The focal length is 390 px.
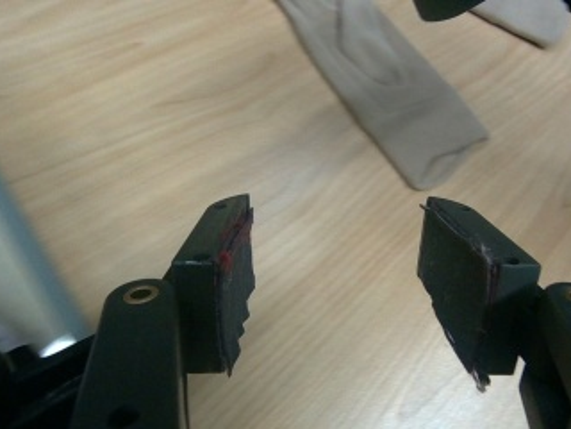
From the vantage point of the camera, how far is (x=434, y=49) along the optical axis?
32.2 centimetres

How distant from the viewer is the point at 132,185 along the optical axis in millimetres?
222

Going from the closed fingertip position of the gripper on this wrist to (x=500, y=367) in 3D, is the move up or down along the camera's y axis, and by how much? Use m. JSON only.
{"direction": "down", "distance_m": 0.023}

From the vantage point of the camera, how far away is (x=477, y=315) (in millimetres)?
75

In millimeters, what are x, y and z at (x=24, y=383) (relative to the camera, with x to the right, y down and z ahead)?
(-41, 27, 62)

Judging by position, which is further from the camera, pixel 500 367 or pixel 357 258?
pixel 357 258

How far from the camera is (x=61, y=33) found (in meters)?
0.27

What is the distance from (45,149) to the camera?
0.23 m

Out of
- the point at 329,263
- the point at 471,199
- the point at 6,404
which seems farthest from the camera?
the point at 471,199

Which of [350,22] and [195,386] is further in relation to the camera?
[350,22]

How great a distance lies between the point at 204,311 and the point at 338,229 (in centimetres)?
15.7

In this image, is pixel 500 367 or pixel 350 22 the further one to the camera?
pixel 350 22

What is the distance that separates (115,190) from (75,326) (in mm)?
76

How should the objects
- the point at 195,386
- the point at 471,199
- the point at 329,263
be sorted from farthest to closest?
the point at 471,199, the point at 329,263, the point at 195,386

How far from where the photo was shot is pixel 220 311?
0.247 ft

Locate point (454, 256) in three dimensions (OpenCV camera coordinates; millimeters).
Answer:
(37, 9, 83)

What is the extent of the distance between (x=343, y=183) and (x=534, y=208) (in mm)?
132

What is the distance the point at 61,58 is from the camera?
0.861ft

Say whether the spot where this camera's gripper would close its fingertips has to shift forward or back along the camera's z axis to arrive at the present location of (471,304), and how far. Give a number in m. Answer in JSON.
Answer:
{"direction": "back", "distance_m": 0.036}

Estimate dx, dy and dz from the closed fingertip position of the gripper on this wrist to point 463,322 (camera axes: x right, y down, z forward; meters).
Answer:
(0.023, 0.015, -0.033)

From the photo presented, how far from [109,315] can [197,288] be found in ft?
0.05

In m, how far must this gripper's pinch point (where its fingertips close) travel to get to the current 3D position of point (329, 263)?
0.10

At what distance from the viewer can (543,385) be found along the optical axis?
65 mm

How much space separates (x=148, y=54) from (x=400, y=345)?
250 mm

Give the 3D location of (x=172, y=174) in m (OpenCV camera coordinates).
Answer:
(-0.066, -0.023, 0.228)

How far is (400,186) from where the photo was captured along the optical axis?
246 mm

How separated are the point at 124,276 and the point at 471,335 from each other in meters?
0.17
